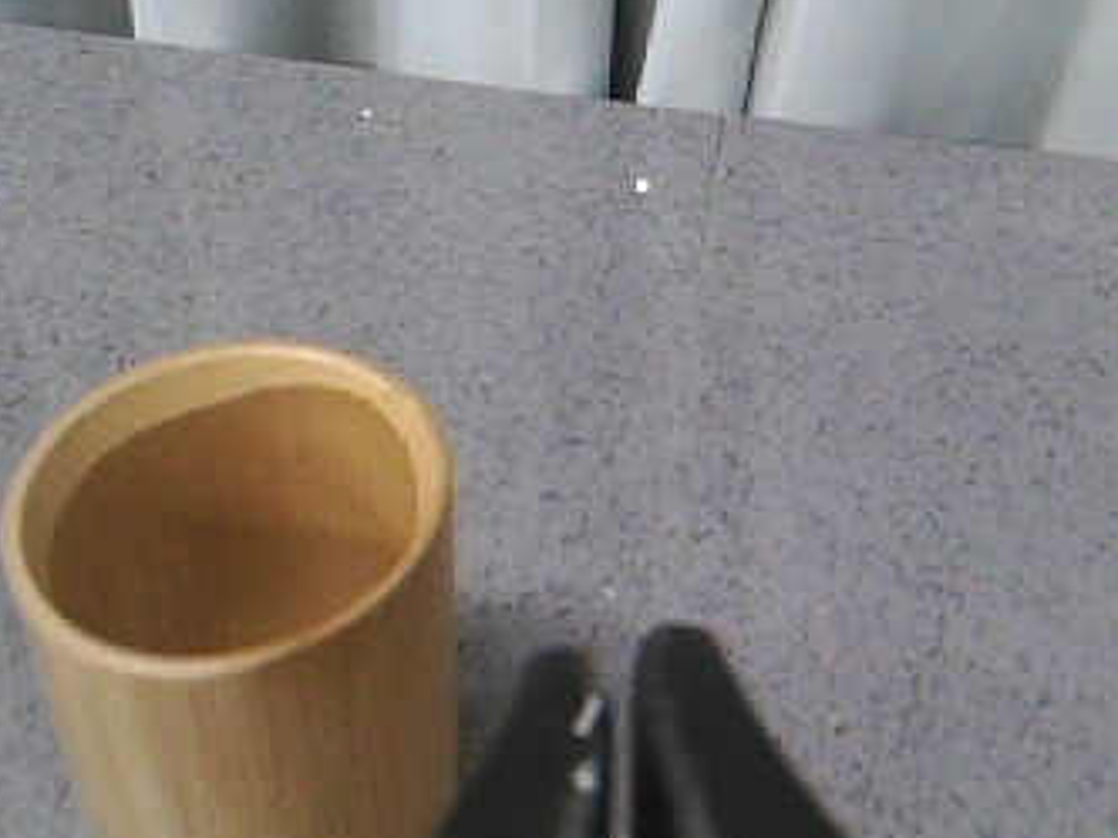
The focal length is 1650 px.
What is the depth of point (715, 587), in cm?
45.6
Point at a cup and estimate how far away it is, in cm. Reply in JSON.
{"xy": [227, 526], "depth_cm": 35.5}
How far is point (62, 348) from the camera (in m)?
0.513
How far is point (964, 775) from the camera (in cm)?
41.5
